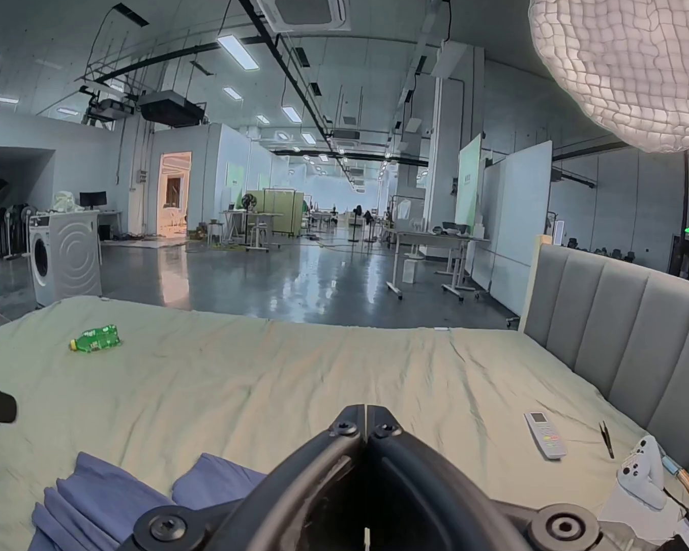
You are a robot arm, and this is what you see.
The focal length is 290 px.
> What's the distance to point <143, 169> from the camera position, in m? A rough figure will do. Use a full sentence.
The z-distance from the camera to point <143, 169> is 6.0 m.
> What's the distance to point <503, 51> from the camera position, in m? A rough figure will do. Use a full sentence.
The z-distance from the camera to point <503, 51> is 4.3 m.
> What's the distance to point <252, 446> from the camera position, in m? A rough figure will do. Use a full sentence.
The z-distance from the camera to point <252, 446> is 0.4 m.
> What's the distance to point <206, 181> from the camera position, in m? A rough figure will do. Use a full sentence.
The z-distance from the camera to point <206, 181> is 6.3 m.
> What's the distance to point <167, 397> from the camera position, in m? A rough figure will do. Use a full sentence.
The z-distance from the camera to point <167, 397> is 0.5 m.
